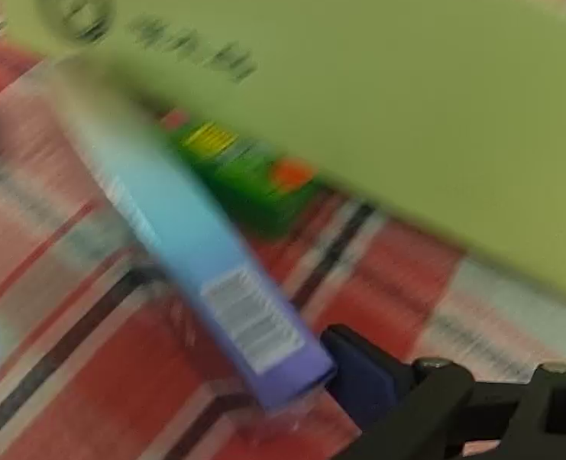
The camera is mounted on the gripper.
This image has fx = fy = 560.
The spot at pixel (x=205, y=280) — depth?
I'd estimate 14.8cm.
I'd like the distance from the camera to the spot at pixel (x=102, y=338).
17.5cm or so.
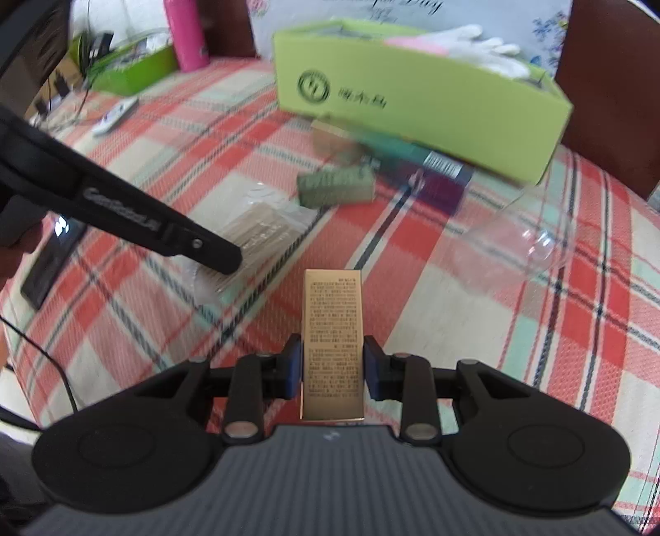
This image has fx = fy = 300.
The spot at pixel (x=449, y=299) — depth?
I'd estimate 20.2cm.
I'd like the distance from the camera to the spot at pixel (x=287, y=327).
19.7cm or so.
